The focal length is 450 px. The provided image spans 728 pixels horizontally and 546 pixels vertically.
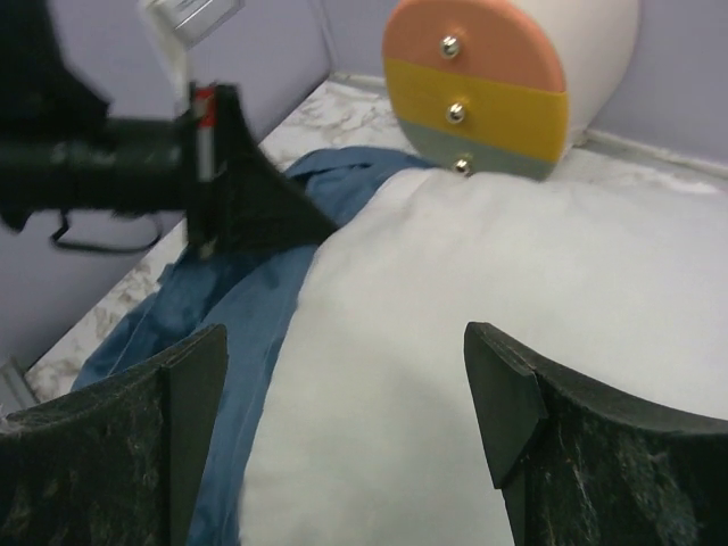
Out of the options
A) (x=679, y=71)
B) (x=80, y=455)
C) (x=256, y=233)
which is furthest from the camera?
(x=679, y=71)

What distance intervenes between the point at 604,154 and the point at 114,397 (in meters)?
0.632

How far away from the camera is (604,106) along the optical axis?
22.28 inches

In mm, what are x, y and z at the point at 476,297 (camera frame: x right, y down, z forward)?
(59, 12, 241)

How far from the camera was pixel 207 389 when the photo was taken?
0.419 feet

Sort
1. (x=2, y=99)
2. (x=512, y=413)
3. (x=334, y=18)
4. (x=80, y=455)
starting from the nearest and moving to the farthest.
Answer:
(x=80, y=455) < (x=512, y=413) < (x=2, y=99) < (x=334, y=18)

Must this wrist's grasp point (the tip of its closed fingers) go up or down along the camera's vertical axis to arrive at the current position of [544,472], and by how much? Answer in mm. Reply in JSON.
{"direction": "down", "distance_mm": 21}

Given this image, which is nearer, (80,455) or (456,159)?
(80,455)

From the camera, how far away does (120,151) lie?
0.247 m

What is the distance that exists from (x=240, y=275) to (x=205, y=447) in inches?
7.63

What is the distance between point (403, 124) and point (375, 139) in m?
0.145

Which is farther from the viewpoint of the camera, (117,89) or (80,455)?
(117,89)

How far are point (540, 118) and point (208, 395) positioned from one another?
1.365 feet

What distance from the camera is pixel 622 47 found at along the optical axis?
46.6 cm

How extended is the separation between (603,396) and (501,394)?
3.1 centimetres

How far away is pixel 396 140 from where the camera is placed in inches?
27.46

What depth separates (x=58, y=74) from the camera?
21.9 cm

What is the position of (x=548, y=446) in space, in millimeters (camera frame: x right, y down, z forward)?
(35, 33, 85)

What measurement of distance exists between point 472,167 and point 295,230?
1.029 feet

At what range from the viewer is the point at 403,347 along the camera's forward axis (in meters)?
0.236

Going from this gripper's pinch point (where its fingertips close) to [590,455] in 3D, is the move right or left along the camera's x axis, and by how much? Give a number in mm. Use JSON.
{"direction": "right", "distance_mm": 42}

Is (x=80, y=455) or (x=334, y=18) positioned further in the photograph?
(x=334, y=18)

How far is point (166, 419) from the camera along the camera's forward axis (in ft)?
0.332

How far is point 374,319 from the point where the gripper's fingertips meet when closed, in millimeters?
102

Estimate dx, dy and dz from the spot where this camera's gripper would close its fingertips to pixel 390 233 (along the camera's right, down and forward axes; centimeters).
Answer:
(2.2, -4.5, 13.6)

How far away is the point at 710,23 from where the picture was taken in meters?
0.433

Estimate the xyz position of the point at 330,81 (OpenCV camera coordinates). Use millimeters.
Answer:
(-69, -372, 856)
